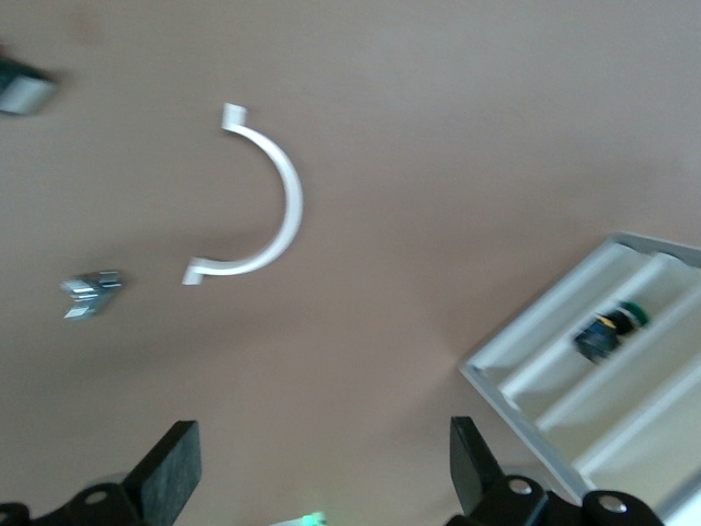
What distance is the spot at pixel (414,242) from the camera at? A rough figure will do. 52 centimetres
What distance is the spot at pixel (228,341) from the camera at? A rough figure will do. 51 centimetres
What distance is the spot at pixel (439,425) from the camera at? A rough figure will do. 61 centimetres
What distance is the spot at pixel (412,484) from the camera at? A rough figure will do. 63 centimetres
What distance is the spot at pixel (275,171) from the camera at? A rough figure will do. 47 centimetres
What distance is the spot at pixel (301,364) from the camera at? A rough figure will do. 54 centimetres
